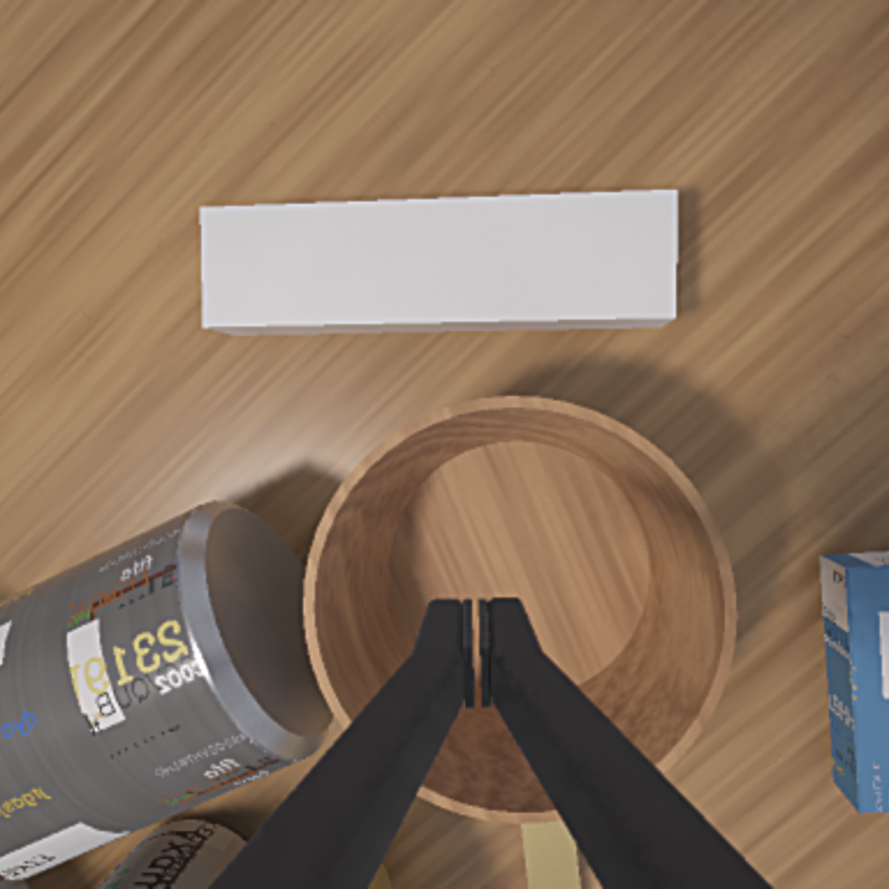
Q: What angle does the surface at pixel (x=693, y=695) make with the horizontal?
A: 80 degrees
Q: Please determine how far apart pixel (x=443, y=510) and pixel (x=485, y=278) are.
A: 7 centimeters
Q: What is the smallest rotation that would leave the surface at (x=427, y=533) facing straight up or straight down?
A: 0 degrees
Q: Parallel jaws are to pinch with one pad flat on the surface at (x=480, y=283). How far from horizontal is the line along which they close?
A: 90 degrees
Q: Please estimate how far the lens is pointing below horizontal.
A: 83 degrees
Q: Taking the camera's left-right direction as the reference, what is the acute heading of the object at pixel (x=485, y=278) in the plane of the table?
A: 0 degrees
